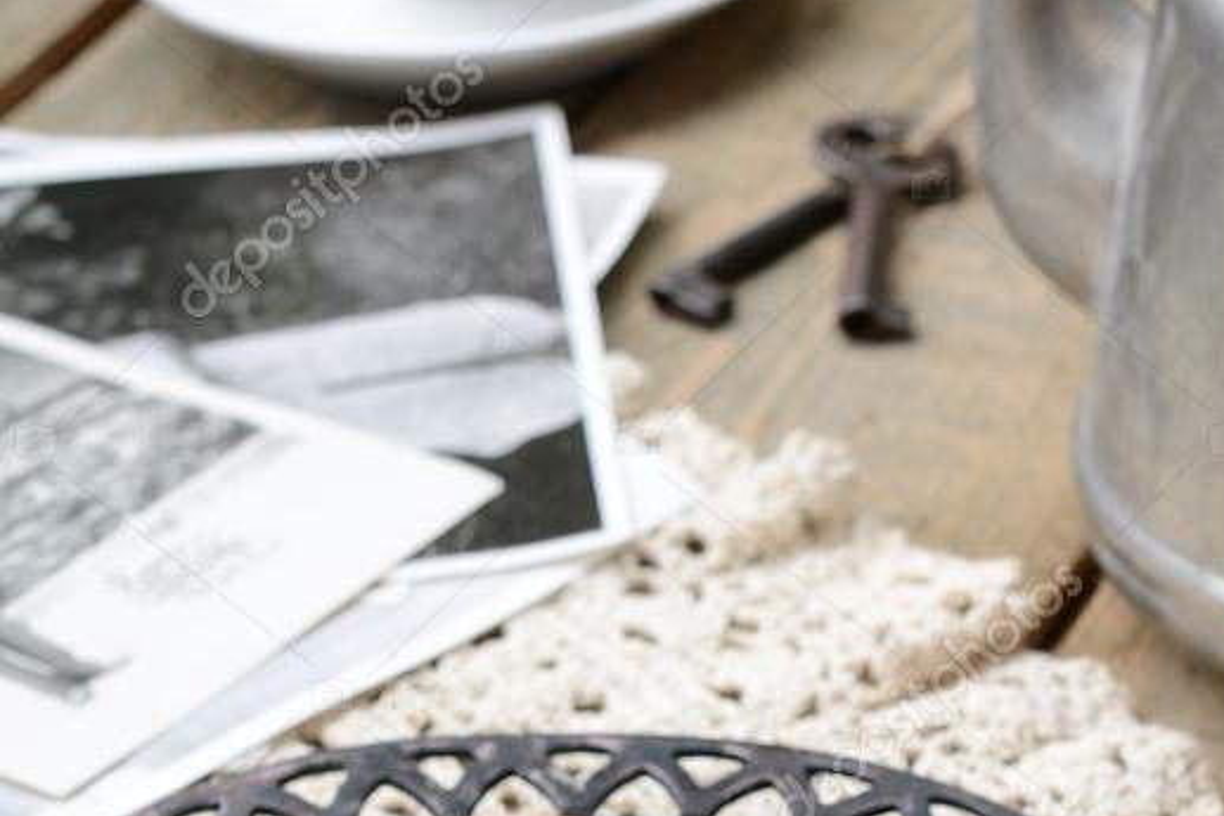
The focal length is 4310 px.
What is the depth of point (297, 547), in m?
0.69
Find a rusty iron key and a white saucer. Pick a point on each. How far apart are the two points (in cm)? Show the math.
Rusty iron key: pixel (877, 214), depth ≈ 76.0 cm
White saucer: pixel (394, 34), depth ≈ 80.2 cm
Gap in the image plane ≈ 9.7 cm
Depth gap = 80.2 - 76.0 = 4.2 cm
Straight-line distance = √(gap in the image plane² + depth gap²) = √(9.7² + 4.2²) = 10.6 cm
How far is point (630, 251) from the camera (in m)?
0.77
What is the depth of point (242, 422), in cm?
72.1
